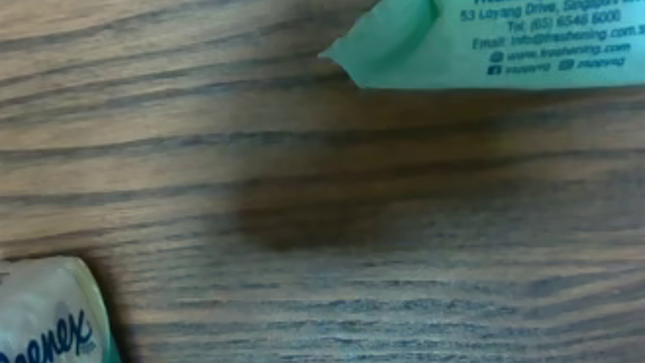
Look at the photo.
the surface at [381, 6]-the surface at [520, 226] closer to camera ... The surface at [381, 6]
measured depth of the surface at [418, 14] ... 3 inches
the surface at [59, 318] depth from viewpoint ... 4 inches
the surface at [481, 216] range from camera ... 5 inches
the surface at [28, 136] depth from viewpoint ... 5 inches
